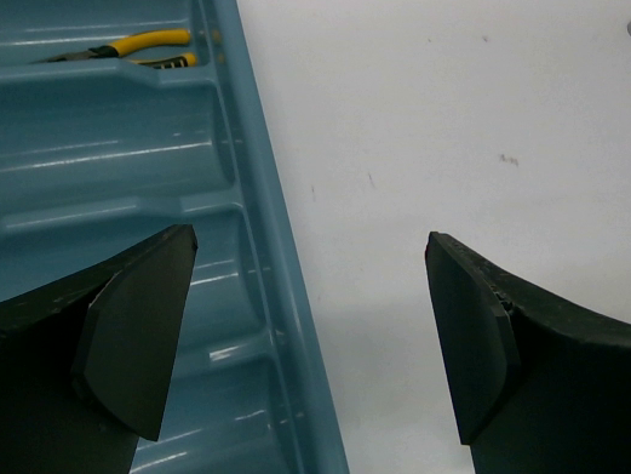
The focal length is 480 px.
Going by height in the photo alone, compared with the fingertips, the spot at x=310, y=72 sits higher.
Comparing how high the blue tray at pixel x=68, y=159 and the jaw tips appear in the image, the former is higher.
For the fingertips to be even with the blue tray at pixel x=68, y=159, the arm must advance 19.3 centimetres.
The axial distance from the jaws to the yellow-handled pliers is 30.7 centimetres.
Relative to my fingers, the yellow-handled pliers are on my left.
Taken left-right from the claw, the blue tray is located 21.7 centimetres to the left.
